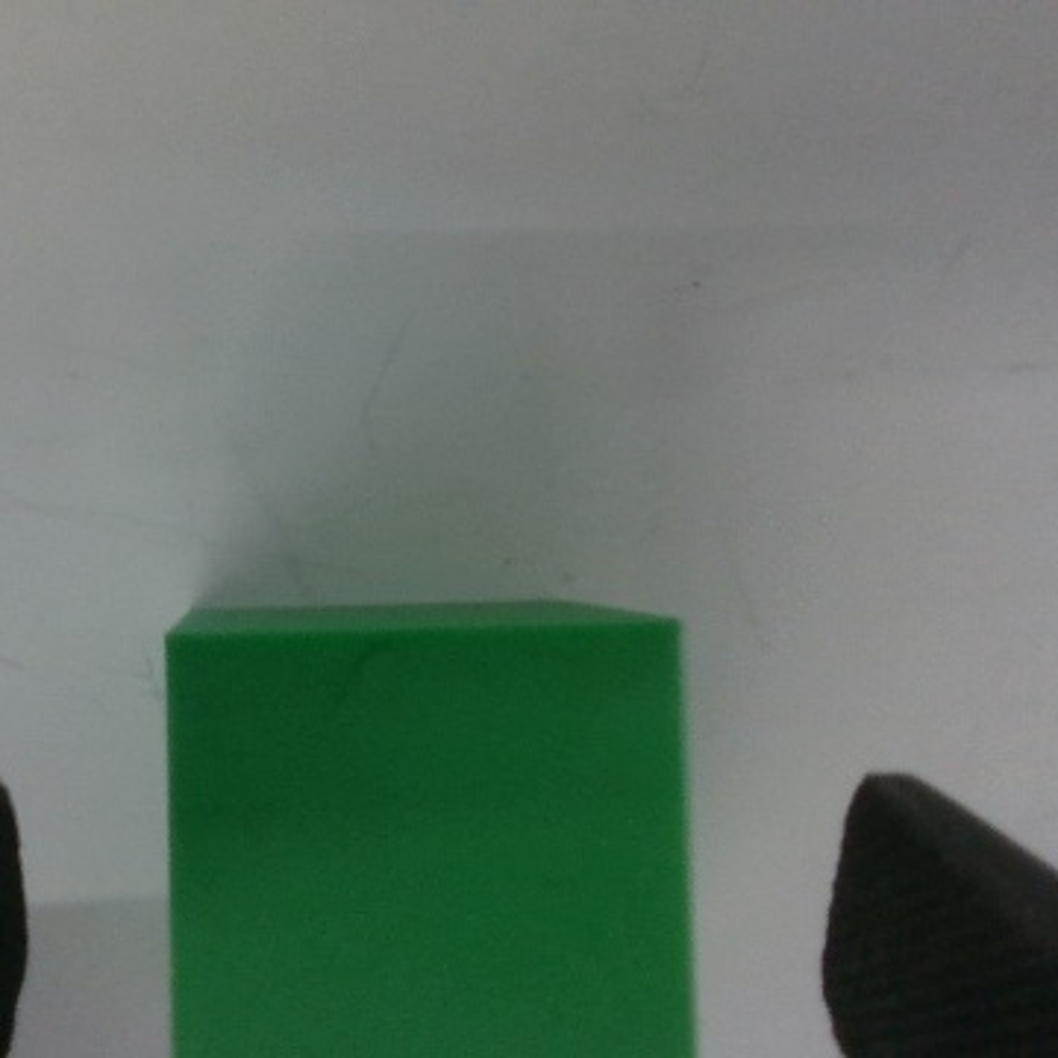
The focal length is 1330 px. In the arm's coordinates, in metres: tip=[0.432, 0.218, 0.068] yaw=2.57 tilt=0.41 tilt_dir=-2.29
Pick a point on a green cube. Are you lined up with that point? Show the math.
Green cube: at (433, 824)
Where the gripper would land: (409, 853)
Gap right in the picture: about 0.002 m
Gap up in the picture: about 0.004 m
Picture right, in the arm's axes = (cos(yaw), sin(yaw)) = (cos(2.57), sin(2.57)) = (-0.841, 0.541)
Picture up, in the arm's axes = (-sin(yaw), cos(yaw)) = (-0.541, -0.841)
Move = gap right * picture right + gap up * picture up = 0.002 * (-0.841, 0.541) + 0.004 * (-0.541, -0.841) = (-0.004, -0.002) m
New position = tip + move = (0.432, 0.218) + (-0.004, -0.002) = (0.428, 0.216) m
Distance to move = sqrt((-0.004)^2 + (-0.002)^2) = 0.004 m
Lined up (within 0.02 m)? 0.004 < 0.02, so yes
